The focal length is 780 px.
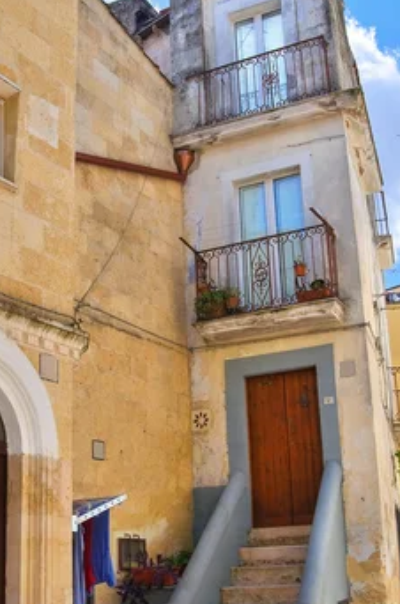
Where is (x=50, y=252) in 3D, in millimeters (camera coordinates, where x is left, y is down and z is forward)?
(1287, -420, 6807)

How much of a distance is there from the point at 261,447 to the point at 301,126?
4.53m

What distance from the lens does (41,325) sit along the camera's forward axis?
6.39 m

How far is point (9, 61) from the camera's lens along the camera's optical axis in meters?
6.87

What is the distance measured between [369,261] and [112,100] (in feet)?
14.7

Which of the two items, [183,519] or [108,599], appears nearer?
[108,599]

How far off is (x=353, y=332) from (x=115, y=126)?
4.11 m

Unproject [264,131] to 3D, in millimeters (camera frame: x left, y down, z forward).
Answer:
(-926, -2418, 11482)

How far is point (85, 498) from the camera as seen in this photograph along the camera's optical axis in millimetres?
8180

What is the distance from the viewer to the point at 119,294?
9730 mm

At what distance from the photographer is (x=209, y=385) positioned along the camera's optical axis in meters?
10.9

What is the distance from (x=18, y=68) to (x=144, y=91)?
184 inches

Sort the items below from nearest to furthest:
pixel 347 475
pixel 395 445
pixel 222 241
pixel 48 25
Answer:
pixel 48 25
pixel 347 475
pixel 222 241
pixel 395 445

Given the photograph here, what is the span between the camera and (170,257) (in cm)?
1112

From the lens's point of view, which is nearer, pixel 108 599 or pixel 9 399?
pixel 9 399

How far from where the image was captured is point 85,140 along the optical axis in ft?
32.4

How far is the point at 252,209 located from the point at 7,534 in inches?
270

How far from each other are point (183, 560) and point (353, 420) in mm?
2764

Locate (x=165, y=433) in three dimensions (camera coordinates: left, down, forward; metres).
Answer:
(0.45, 1.70, 10.08)

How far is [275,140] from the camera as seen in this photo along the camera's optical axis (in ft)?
37.6

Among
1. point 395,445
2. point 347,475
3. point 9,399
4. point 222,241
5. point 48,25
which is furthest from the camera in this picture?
point 395,445

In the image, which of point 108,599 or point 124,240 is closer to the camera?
point 108,599

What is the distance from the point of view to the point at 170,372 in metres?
10.5
